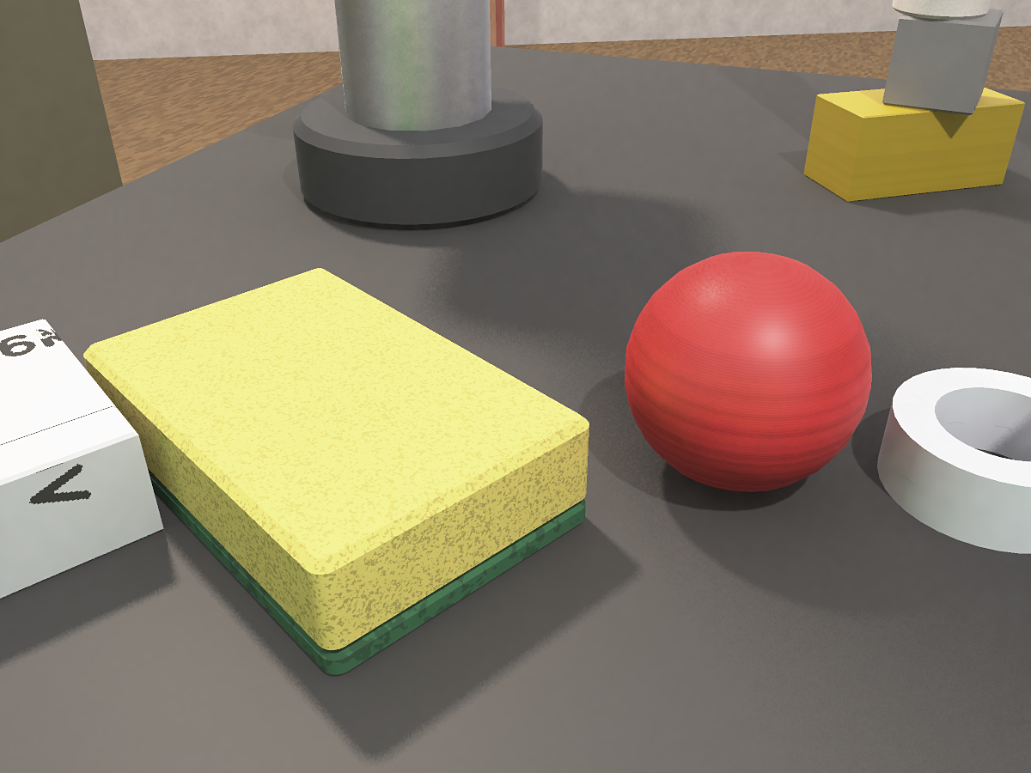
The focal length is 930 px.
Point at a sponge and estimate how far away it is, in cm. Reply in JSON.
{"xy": [344, 457], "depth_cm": 19.8}
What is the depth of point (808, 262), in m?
0.35
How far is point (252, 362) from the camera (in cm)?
23.2
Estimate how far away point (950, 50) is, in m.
0.38
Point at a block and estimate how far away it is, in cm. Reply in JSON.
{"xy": [941, 63], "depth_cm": 37.9}
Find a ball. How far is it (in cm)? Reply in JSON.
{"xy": [747, 371], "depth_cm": 19.9}
